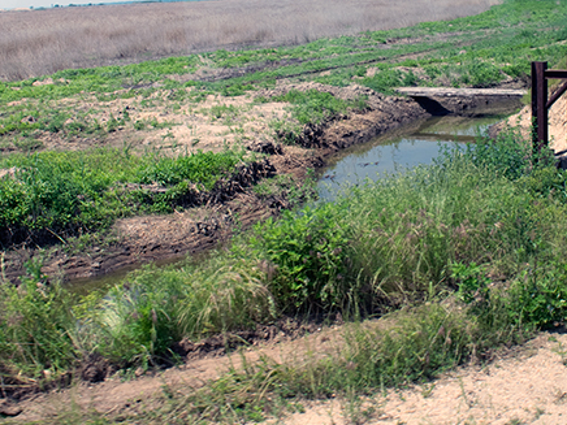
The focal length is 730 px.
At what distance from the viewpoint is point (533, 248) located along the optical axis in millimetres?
6464

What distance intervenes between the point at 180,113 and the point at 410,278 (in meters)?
11.0

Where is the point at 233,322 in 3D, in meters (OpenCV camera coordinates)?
(-0.37, 0.84, 5.84)

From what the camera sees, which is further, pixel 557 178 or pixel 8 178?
pixel 8 178

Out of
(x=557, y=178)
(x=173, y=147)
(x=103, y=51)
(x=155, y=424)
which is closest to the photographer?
(x=155, y=424)

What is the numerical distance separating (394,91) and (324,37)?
675 inches

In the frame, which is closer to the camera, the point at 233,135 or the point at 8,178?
the point at 8,178

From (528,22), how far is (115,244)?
3662 centimetres

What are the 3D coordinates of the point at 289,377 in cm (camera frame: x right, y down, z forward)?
(5, 103, 475)

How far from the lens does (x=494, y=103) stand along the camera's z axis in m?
20.5

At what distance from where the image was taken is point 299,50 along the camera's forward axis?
103ft

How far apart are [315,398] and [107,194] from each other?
716 centimetres

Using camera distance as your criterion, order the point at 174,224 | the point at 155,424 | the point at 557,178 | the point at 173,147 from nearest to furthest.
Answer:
the point at 155,424, the point at 557,178, the point at 174,224, the point at 173,147

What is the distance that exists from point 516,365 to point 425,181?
361 cm

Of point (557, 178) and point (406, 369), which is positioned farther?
point (557, 178)

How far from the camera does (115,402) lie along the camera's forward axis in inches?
190

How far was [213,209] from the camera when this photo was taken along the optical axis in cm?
1137

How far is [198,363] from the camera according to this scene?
5391 millimetres

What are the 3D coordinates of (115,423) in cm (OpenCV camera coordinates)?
(-95, 120, 453)

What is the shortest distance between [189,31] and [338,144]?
78.6ft

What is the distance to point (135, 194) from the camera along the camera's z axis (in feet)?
36.6

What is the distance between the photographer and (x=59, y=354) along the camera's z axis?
5449mm

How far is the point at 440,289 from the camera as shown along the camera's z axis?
617 cm
